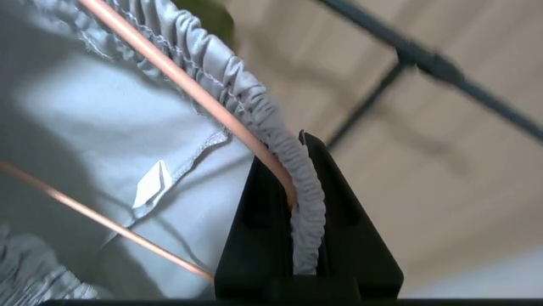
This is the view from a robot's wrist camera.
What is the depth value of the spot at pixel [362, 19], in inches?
Maybe 14.1 in.
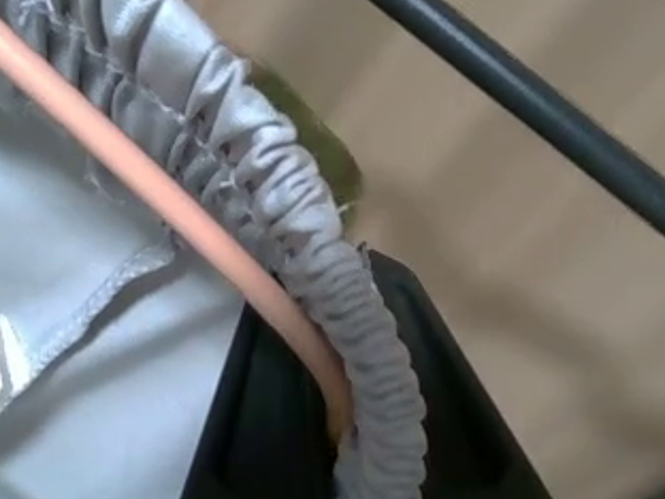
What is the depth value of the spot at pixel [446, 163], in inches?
Maybe 26.7 in.
